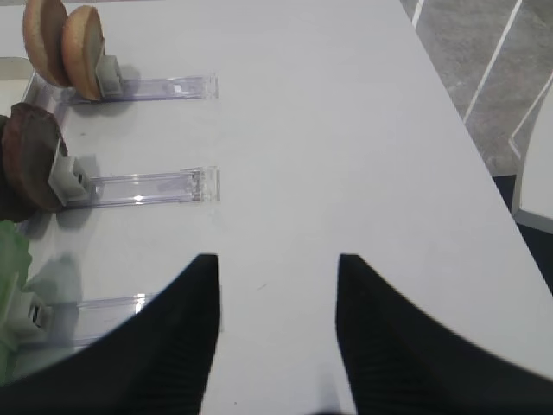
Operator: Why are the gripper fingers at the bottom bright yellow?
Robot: They aren't yellow; the gripper fingers are black.
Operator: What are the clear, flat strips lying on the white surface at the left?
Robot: They look like clear plastic rails or tracks, with white blocks at their left ends.
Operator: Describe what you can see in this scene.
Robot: A white tabletop fills most of the view, with toy-like food pieces and clear plastic tracks along its left side. Two dark gripper fingers reach in from the bottom. A grey floor with pale lines and part of another white surface show at the right.
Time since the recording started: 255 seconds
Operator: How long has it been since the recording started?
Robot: 255 seconds
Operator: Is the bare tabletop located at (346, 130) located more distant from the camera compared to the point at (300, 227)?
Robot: yep
